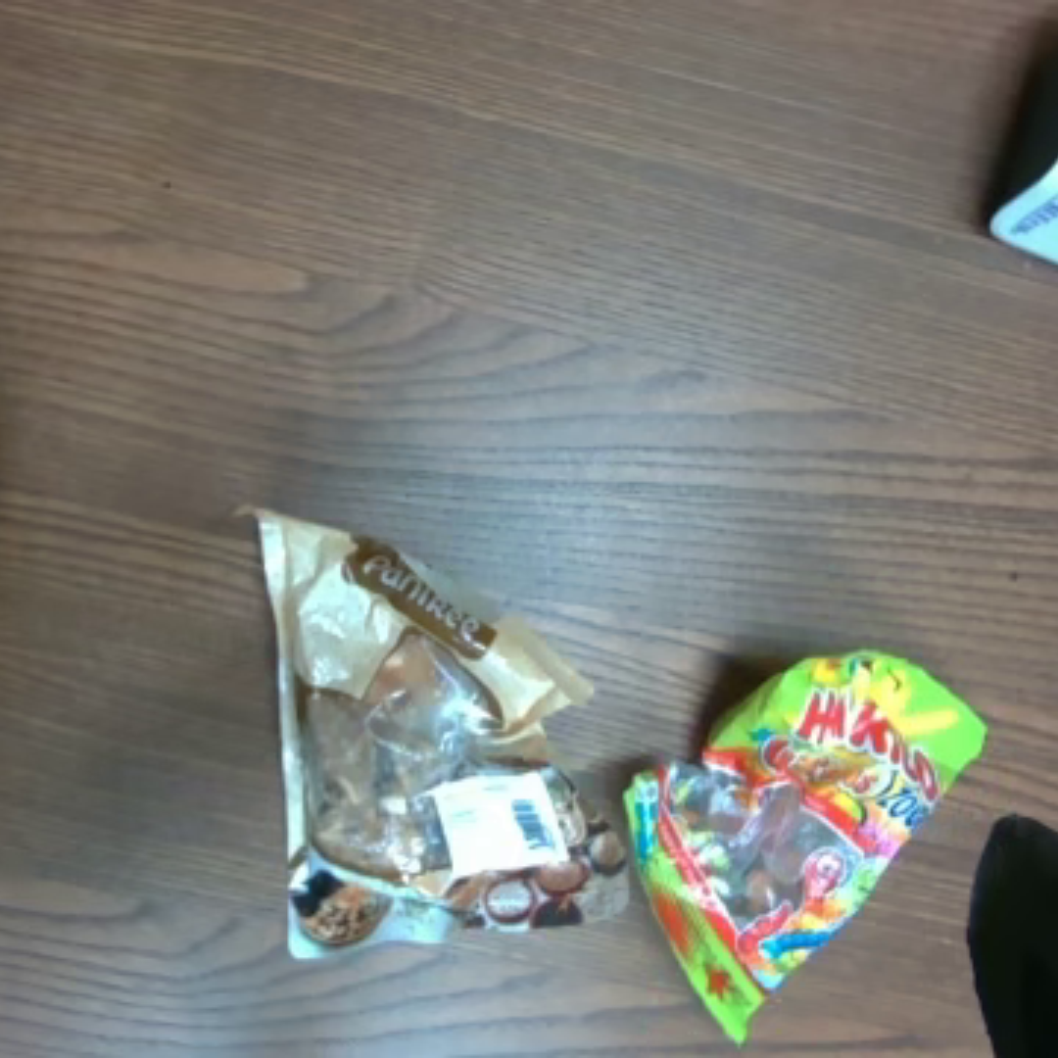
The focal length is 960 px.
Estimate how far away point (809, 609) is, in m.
0.446
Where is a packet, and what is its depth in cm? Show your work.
Pixel: (777, 824)
Edges: (667, 935), (904, 662)
Size in the image = √((904 − 667)² + (935 − 662)²) = 362 px
Actual size ≈ 15.5 cm
Distance from the camera = focal length × actual size / size in the image = 960 × 15.5 / 362 = 41.1 cm
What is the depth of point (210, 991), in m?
0.419
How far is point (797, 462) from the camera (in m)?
0.447
